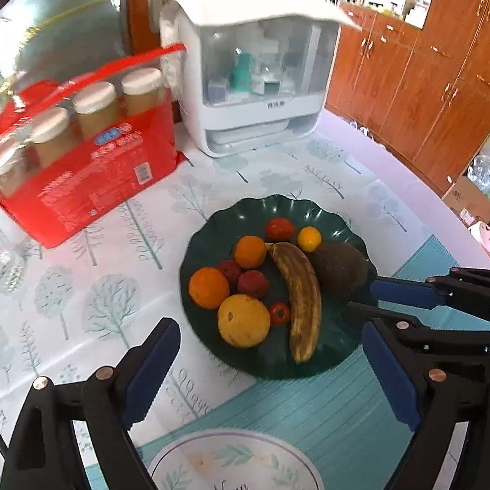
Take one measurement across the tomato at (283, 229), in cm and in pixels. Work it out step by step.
True size ≈ 3.9 cm
Edge pixels: (265, 229), (295, 229)
Size in pixels = 295 - 265 = 30 px
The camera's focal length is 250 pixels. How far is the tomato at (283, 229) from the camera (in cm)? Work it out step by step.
Depth = focal length × true size / size in pixels = 250 × 3.9 / 30 = 32.5 cm
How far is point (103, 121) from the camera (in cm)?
23.0
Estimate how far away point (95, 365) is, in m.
0.233
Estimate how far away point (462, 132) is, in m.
1.107
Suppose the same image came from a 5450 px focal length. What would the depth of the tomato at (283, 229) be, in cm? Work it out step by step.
Depth = focal length × true size / size in pixels = 5450 × 3.9 / 30 = 708.5 cm
